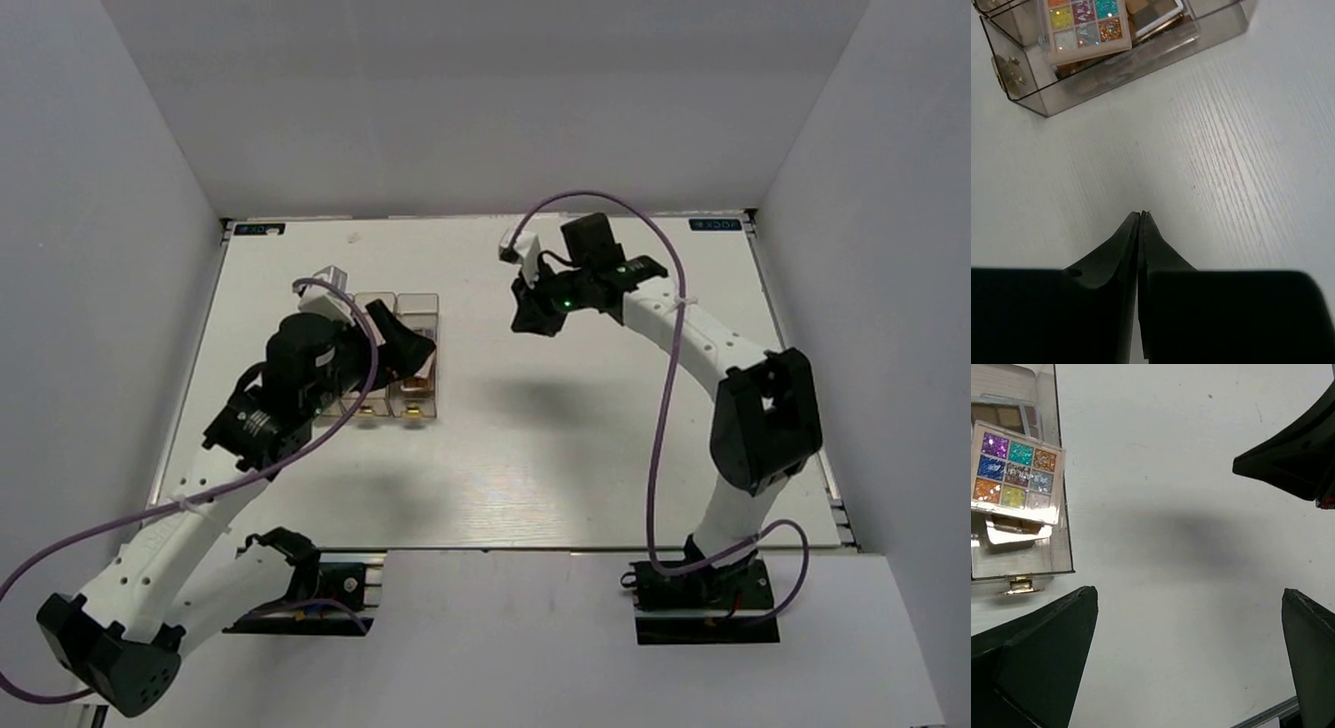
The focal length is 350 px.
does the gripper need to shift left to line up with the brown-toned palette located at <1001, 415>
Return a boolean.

true

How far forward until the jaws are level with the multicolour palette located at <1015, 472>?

around 150 mm

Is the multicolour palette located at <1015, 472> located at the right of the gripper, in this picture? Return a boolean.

false

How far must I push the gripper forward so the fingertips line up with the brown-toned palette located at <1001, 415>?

around 214 mm

